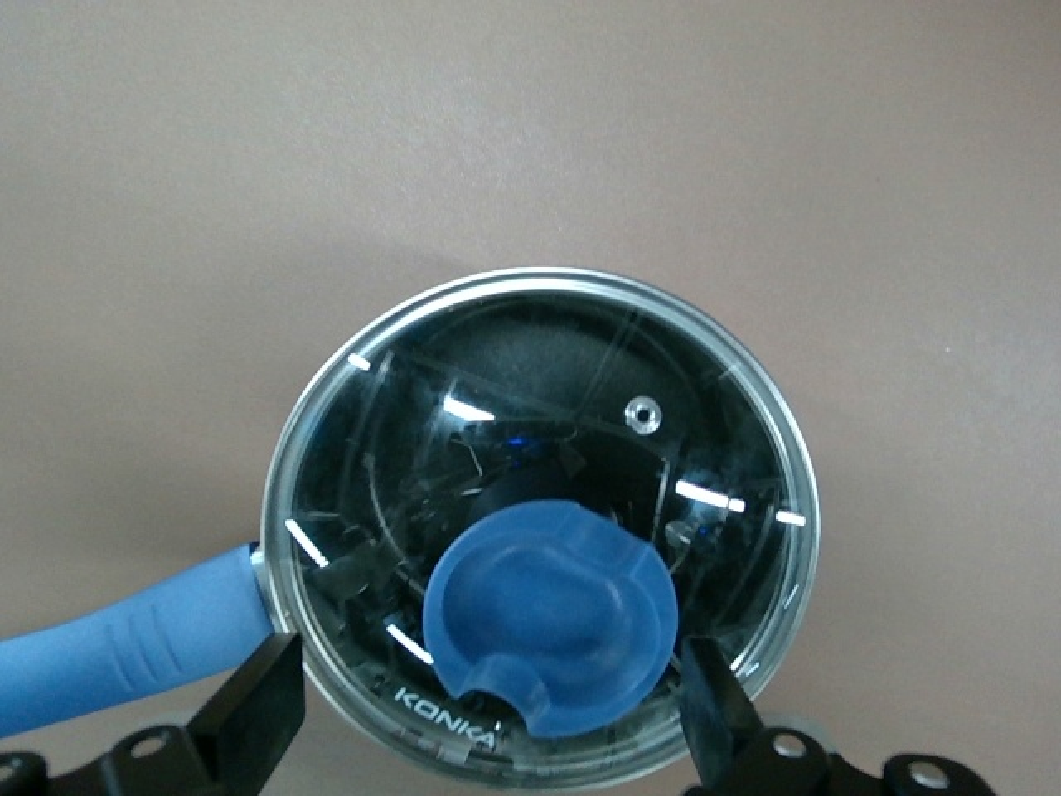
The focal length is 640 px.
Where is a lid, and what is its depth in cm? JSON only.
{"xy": [509, 388], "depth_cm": 19.9}
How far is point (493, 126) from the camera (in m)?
0.262
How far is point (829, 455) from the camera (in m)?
0.293
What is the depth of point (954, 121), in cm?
26.7
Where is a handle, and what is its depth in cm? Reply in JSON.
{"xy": [193, 626], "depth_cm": 20.3}
